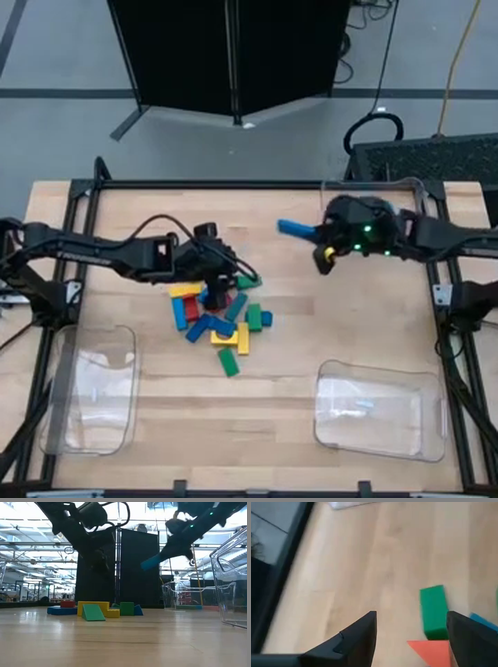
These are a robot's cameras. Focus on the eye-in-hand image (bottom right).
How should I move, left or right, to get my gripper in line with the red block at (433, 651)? Right
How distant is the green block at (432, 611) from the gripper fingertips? 84 mm
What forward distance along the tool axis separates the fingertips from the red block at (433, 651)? 37 mm
